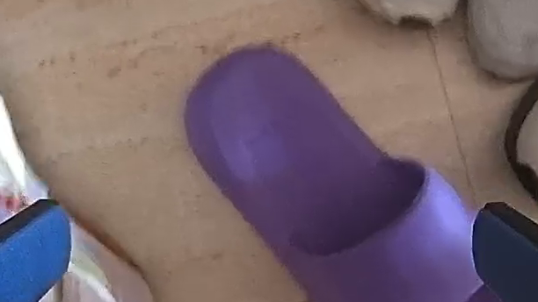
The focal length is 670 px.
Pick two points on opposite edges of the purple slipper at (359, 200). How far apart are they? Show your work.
Real size ≈ 9.8 cm
Edges: (285, 265), (407, 159)
Size in pixels = √((407 − 285)² + (265 − 159)²) = 162 px
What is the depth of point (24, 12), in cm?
46.9
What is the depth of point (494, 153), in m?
0.418
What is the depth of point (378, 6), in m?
0.411
